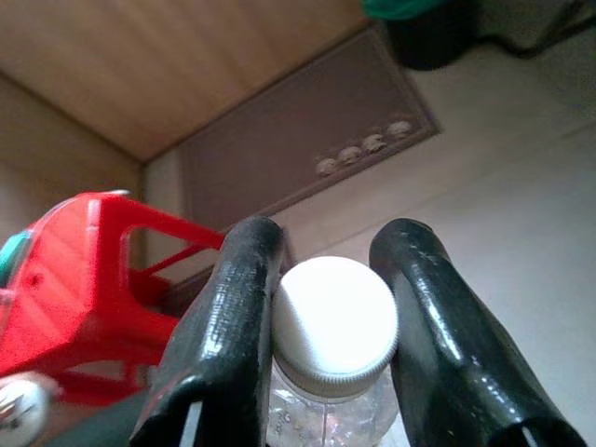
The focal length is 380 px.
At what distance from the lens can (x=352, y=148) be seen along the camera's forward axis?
3.404ft

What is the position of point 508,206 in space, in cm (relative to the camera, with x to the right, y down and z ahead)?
(45.0, -3.0, 82.2)

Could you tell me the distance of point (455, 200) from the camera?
33.61 inches

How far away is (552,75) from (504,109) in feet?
0.422

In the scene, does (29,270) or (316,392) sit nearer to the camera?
(316,392)

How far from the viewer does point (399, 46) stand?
3.280ft

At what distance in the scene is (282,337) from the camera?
0.234 ft

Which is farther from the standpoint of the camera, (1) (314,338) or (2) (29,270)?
(2) (29,270)

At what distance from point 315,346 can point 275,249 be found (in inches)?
0.86

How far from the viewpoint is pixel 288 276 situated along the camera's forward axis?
0.260ft

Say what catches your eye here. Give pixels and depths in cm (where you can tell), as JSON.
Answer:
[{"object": "red plastic stool", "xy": [74, 278], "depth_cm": 55.6}, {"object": "clear plastic bottle", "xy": [333, 326]}, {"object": "brown mat", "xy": [306, 140]}]

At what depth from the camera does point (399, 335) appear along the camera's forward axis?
0.239ft

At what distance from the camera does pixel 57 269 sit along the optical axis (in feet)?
1.909

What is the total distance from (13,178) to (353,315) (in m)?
1.158

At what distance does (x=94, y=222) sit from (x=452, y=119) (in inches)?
31.76

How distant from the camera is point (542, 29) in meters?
0.910

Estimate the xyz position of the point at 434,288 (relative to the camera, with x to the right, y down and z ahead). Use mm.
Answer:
(23, 12, 65)

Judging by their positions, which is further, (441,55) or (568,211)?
(441,55)
